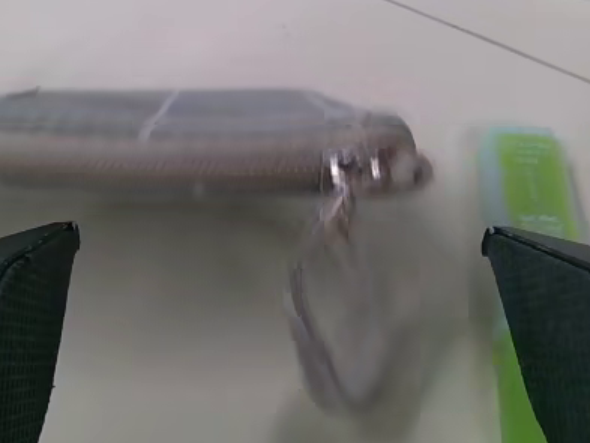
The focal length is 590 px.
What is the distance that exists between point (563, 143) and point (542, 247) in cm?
12.9

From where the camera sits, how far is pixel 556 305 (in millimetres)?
86

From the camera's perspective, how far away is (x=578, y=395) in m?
0.080

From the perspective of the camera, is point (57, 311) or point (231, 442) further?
point (231, 442)

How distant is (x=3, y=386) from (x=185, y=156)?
0.051 meters

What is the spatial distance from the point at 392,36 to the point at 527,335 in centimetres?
18.7

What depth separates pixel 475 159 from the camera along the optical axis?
0.655 feet

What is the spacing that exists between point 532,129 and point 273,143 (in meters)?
0.138

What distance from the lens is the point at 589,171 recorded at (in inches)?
7.76

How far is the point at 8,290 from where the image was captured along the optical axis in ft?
0.223

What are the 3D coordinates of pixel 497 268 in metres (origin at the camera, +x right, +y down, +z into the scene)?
(0.033, 0.008, 0.103)

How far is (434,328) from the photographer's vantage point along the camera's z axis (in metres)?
0.158

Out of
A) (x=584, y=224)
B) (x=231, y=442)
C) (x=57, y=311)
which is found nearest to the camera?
(x=57, y=311)

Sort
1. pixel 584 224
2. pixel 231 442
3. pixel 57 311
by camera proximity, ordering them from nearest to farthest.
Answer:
pixel 57 311 < pixel 231 442 < pixel 584 224

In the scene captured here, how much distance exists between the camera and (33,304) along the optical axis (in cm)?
7.6

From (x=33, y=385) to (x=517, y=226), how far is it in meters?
0.144

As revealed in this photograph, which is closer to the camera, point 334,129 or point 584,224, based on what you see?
point 334,129

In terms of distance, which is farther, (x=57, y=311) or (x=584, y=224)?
(x=584, y=224)

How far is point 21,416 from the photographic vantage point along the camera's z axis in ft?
0.233

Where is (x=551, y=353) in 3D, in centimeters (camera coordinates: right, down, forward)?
(3.5, 1.8, 8.6)

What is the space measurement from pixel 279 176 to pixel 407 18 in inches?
7.43

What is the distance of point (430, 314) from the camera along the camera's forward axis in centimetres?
16.0

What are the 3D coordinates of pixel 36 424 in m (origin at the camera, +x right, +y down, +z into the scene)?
(-0.034, 0.027, 0.076)
